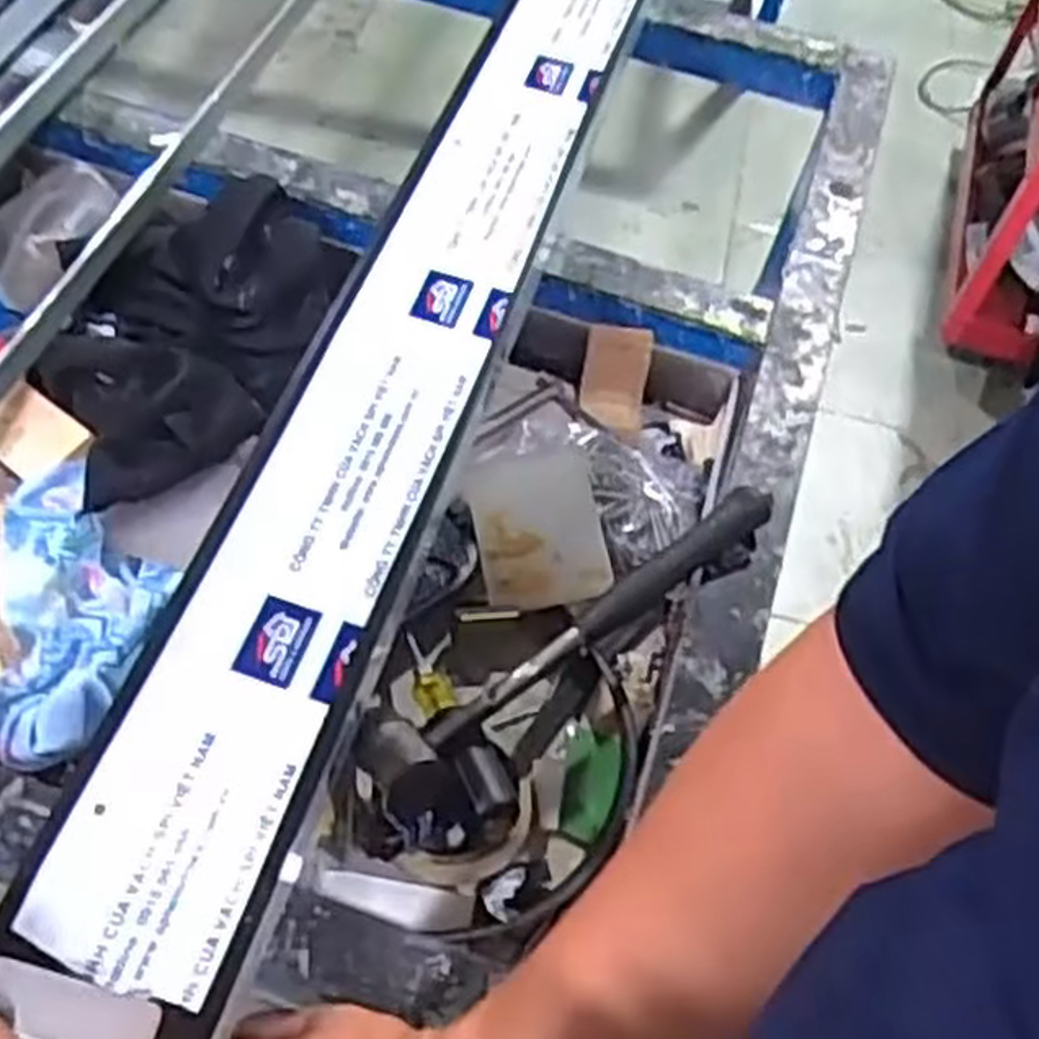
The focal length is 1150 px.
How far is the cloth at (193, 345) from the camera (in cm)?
77.8
